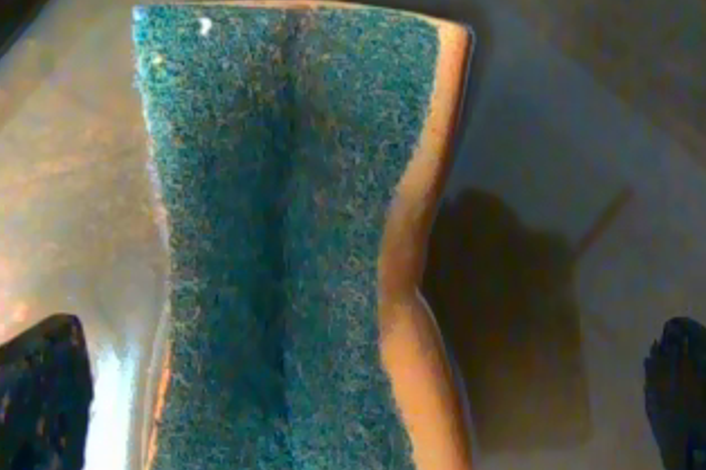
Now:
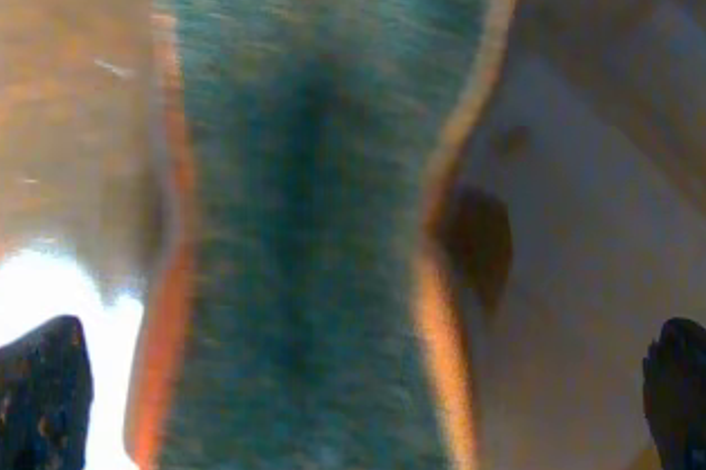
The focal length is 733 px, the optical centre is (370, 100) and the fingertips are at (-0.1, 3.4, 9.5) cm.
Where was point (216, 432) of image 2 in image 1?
out of view
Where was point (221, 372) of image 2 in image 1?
[198, 412]
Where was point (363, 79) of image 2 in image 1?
[320, 139]
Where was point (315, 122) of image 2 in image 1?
[283, 179]
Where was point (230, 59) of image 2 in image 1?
[196, 127]
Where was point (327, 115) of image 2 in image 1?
[294, 172]
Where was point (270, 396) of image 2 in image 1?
[249, 436]
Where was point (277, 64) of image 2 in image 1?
[242, 129]
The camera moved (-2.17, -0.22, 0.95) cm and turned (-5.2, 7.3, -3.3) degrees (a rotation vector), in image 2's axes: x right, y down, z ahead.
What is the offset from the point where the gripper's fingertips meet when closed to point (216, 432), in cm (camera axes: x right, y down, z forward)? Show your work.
In image 1: out of view, so can't triangulate
Estimated depth ~ 10.1 cm
Right of the camera = (x - centre x) * depth / focal length = (216 - 370) * 10.1 / 733 = -2.1 cm
Down from the camera = (y - centre y) * depth / focal length = (432 - 100) * 10.1 / 733 = 4.6 cm
Offset = (right, down, depth) - fingertips = (-2.1, 4.6, 10.1) - (-0.1, 3.4, 9.5) = (-2.0, 1.2, 0.6) cm
Is that point where the fingertips would close? maybe
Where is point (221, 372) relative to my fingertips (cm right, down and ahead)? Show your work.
In image 1: (198, 412)
Lens distortion: small
Without the rotation = (198, 412) rotated by (5.2, -7.3, 3.3) degrees = (87, 334)
Shift in x = 87 - 221 = -134 px
Pixels from centre = 87 - 370 = -283 px
Depth = (focal length * move right - pixels from centre * move ahead) / shift = (733 * (-2.17) - (-283) * 0.95) / (-134) = (-1590.61 - (-268.85)) / (-134) = -1321.76 / (-134) = 9.9 cm
Right of the camera = (x - centre x) * depth / focal length = (221 - 370) * 9.9 / 733 = -2.0 cm
Down from the camera = (y - centre y) * depth / focal length = (372 - 100) * 9.9 / 733 = 3.7 cm
Offset = (right, down, depth) - fingertips = (-2.0, 3.7, 9.9) - (-0.1, 3.4, 9.5) = (-1.9, 0.3, 0.4) cm
Is that point where the fingertips would close? yes
